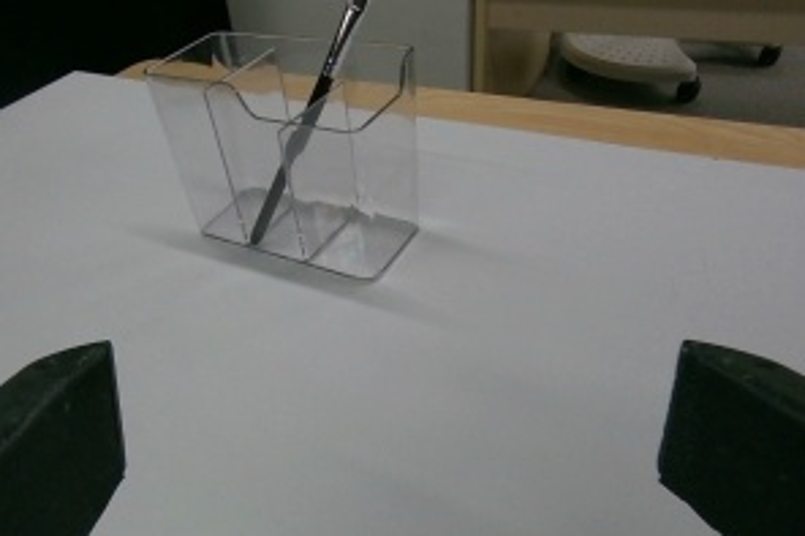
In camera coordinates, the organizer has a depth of 0.273 m.
